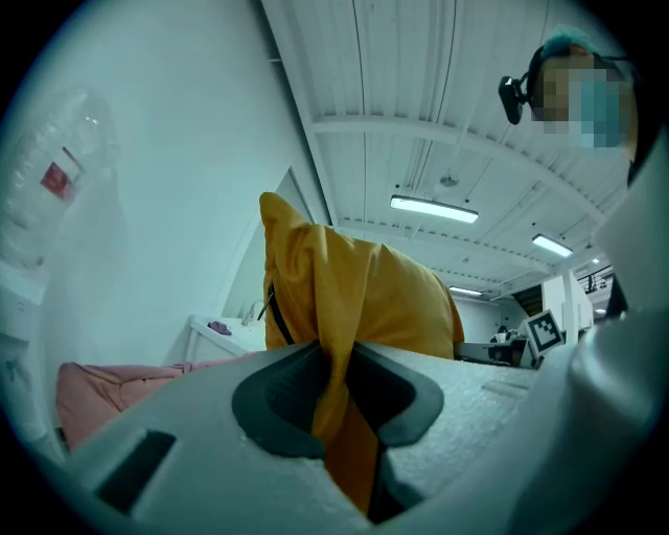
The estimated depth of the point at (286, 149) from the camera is 1.36 meters.
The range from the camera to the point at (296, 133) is 1.40 meters.
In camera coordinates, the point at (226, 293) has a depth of 1.04 meters.
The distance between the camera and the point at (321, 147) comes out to 1.67 meters.
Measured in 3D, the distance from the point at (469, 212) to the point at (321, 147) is 2.01 meters.
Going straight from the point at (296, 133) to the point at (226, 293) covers 1.72 meters.
